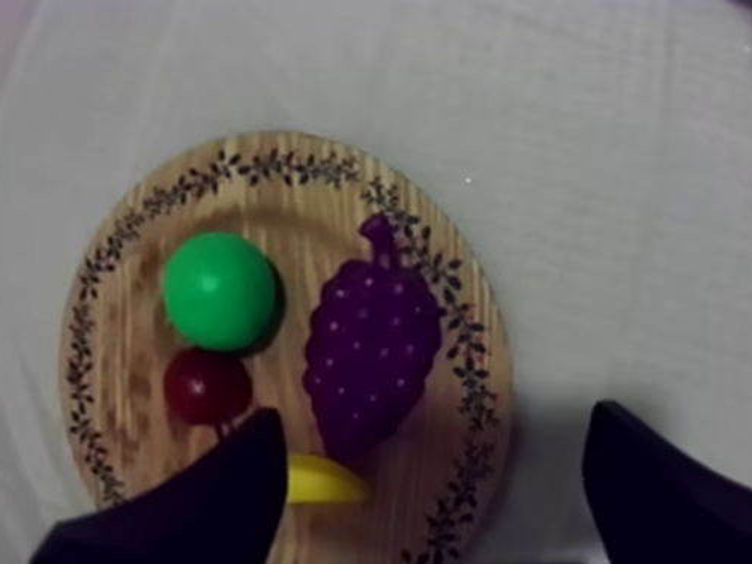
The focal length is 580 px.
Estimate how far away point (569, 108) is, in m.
0.33
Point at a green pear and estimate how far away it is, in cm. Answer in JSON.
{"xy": [219, 288], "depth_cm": 30.1}
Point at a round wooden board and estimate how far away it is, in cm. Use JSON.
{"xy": [281, 164], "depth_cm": 35.8}
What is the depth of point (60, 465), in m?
0.39
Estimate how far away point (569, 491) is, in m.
0.31
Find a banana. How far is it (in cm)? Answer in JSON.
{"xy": [320, 479], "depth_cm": 31.5}
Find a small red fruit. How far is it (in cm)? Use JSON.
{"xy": [207, 386], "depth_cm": 31.9}
